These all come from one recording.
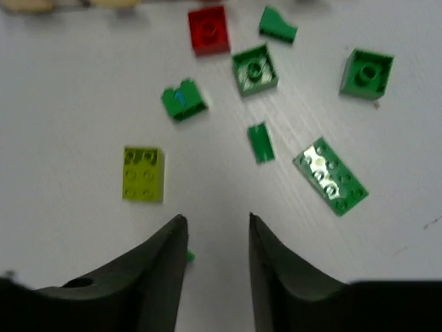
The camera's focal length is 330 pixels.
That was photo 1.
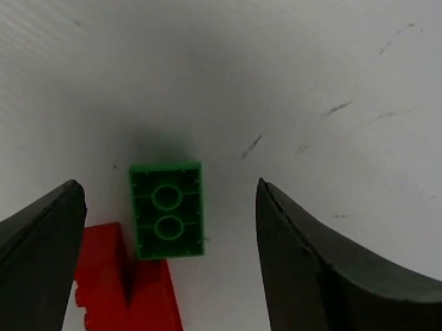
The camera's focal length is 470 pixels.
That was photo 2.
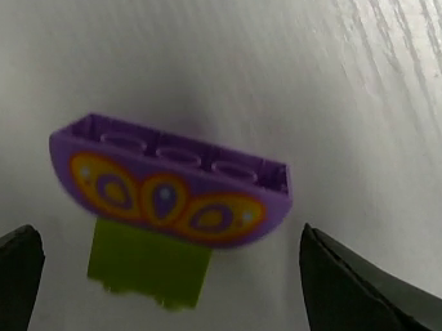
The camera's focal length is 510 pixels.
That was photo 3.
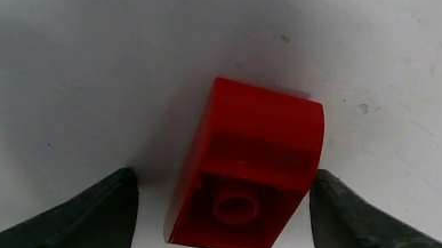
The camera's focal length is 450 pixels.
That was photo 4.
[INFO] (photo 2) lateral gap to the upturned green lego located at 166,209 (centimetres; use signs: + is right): -0.4
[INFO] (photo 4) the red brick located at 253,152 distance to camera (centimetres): 11.8
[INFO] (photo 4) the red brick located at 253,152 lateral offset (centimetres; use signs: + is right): 0.9
